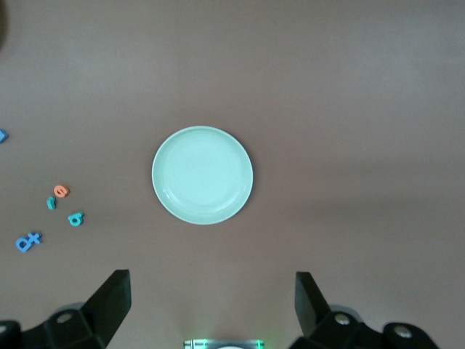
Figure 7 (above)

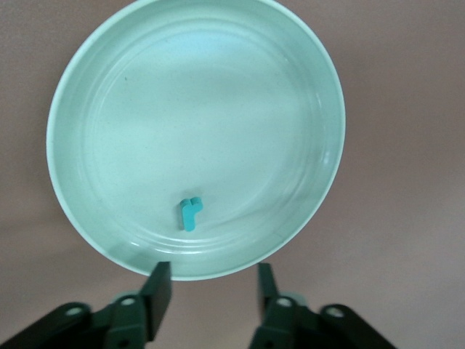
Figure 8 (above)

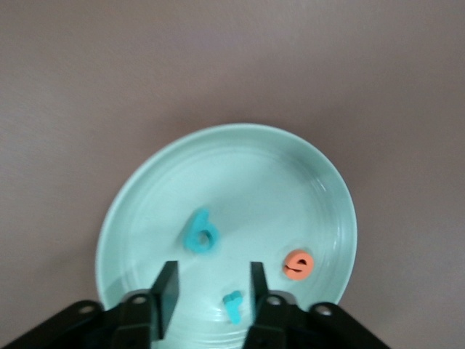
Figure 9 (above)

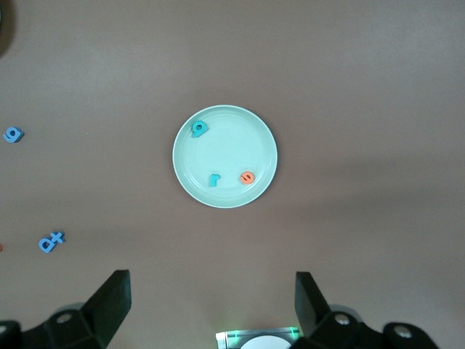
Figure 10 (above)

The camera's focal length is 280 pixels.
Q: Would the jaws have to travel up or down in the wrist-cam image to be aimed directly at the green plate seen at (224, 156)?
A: up
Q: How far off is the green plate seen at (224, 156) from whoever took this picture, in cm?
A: approximately 55.4 cm
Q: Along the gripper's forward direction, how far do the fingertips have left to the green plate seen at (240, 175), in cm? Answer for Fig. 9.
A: approximately 6.2 cm
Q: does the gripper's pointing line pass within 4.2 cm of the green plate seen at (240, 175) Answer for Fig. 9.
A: no
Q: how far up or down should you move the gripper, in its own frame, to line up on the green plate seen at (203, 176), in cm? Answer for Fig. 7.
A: up: 1.1 cm
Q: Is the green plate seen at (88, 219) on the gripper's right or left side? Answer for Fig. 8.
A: left
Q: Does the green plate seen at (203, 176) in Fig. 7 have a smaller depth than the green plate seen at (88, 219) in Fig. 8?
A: no
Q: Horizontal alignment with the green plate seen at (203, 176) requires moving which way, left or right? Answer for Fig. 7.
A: left
